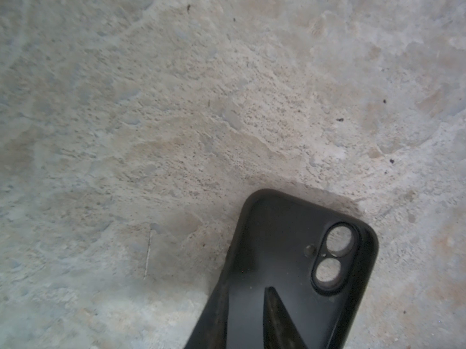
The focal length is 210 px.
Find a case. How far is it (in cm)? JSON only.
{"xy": [297, 264], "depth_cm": 11.7}
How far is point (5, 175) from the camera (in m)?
0.093
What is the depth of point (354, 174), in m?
0.120
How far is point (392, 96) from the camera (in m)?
0.119
